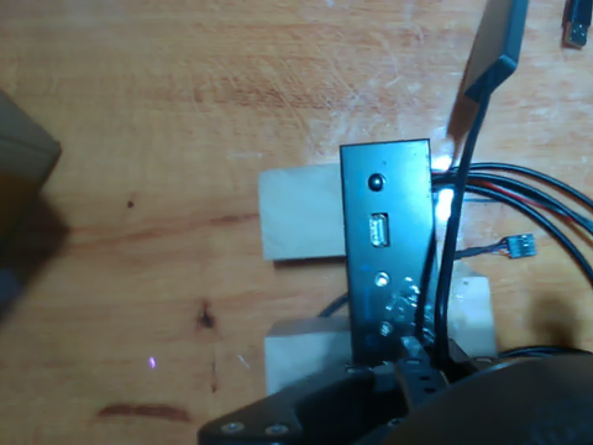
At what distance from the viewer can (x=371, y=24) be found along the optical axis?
0.345 meters

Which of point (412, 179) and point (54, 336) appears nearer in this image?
point (412, 179)

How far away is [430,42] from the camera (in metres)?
0.337

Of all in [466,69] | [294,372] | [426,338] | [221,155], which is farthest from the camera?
[221,155]

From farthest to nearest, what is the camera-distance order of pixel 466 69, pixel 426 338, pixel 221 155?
pixel 221 155, pixel 466 69, pixel 426 338

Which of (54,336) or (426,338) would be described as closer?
(426,338)

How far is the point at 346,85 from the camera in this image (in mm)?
345

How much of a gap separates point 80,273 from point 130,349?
58 millimetres

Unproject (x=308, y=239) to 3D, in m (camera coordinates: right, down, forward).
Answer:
(0.006, 0.009, 0.291)

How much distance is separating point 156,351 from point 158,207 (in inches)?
3.57

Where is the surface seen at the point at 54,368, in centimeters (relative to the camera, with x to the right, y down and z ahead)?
(-15.3, 9.3, 36.6)

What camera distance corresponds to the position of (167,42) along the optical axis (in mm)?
368

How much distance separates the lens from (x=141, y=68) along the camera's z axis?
0.370 metres

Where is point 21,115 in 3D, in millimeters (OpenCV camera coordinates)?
(-167, -65, 353)

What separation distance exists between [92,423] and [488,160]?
0.293m

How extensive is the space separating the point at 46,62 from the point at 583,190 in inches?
13.71

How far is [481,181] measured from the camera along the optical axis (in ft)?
1.049

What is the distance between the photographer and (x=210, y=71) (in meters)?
0.361

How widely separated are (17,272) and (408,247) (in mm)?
262

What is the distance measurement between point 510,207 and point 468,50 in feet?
0.322

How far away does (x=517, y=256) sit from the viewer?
0.315 m

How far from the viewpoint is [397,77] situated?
1.114 ft

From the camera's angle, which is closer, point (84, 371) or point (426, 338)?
point (426, 338)
